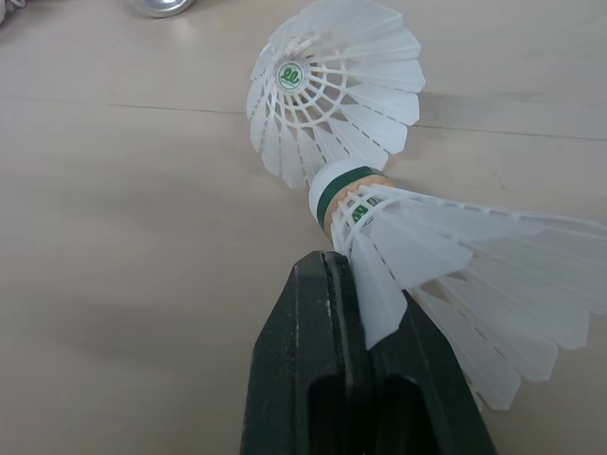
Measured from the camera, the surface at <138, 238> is 0.120 metres away.
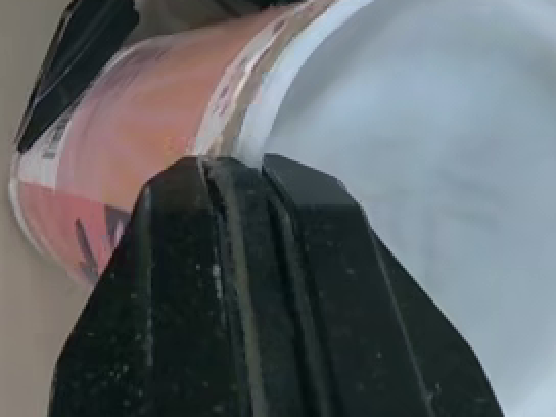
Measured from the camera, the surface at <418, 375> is 0.065 metres away.
